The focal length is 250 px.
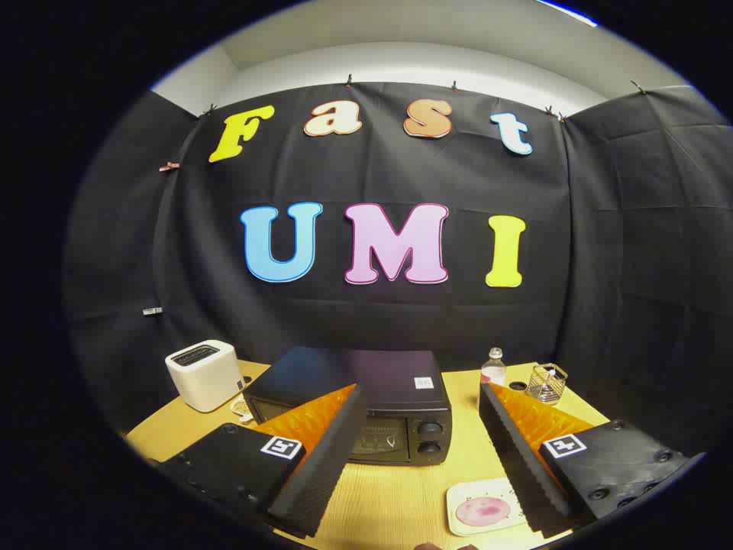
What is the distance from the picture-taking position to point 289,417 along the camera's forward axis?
10.0 centimetres

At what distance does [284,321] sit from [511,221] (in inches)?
38.43

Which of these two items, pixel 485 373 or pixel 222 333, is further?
pixel 222 333

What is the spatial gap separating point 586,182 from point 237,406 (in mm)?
1632

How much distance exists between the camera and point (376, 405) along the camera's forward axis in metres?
0.31

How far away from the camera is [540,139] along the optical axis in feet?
2.69

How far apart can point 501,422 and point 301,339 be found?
88.3 centimetres

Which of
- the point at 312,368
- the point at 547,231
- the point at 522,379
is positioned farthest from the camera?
the point at 547,231

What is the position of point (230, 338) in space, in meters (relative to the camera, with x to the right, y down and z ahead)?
(-0.576, 0.279, 0.897)

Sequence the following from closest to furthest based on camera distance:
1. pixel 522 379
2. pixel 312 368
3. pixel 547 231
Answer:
1. pixel 312 368
2. pixel 522 379
3. pixel 547 231

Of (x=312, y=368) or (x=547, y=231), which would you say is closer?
(x=312, y=368)

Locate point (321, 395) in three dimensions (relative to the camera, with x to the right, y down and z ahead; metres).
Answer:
(-0.078, 0.206, 0.339)

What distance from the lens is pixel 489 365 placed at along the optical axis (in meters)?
0.49

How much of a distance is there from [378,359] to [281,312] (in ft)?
1.73

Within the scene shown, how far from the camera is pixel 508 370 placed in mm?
684

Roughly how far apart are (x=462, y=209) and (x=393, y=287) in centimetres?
41.8

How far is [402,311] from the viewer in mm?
865

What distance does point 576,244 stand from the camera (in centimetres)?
81.1

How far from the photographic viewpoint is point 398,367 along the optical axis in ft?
1.45

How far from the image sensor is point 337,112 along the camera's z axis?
0.86 meters

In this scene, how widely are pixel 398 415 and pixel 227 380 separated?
1.706 ft

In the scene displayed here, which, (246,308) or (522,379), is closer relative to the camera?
(522,379)

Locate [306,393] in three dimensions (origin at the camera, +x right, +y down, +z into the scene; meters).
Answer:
(-0.104, 0.207, 0.343)
